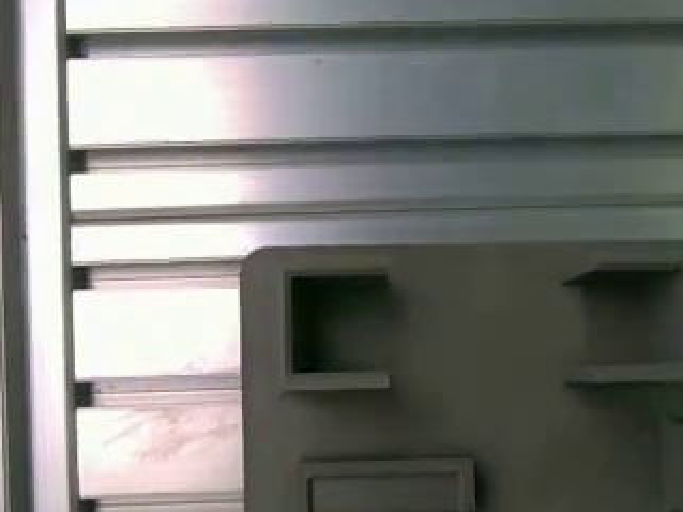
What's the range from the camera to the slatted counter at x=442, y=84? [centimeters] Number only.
30.0
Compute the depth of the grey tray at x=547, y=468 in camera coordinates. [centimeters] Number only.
27.7
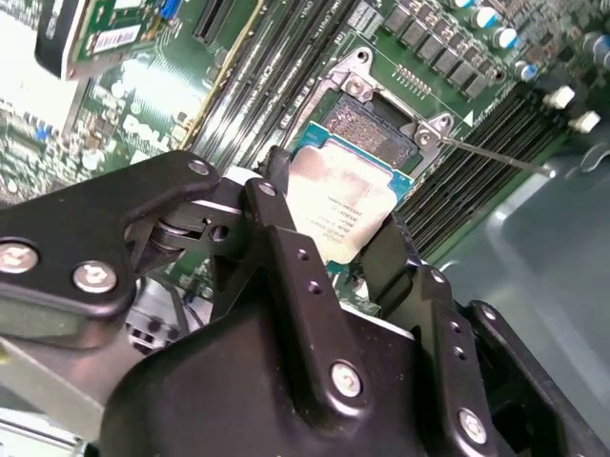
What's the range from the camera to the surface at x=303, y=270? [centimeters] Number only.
8.4
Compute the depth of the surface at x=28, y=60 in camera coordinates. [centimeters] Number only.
17.9
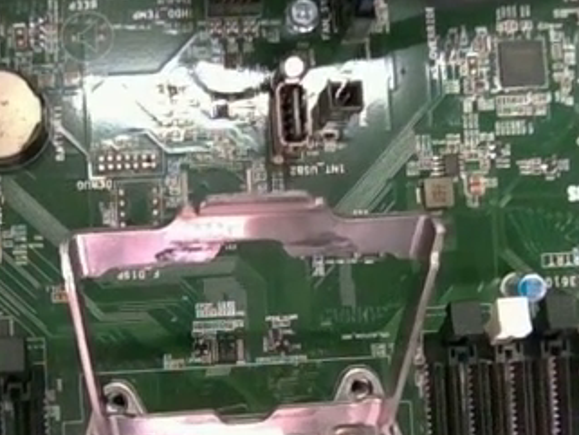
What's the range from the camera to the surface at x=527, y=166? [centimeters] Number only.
17.9
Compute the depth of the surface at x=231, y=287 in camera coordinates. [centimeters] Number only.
16.4
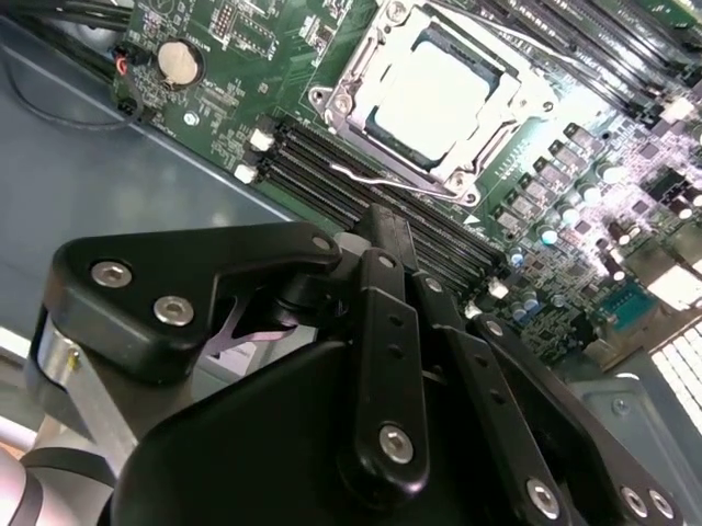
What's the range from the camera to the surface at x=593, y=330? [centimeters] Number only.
24.1
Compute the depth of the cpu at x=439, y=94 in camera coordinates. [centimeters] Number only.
20.0
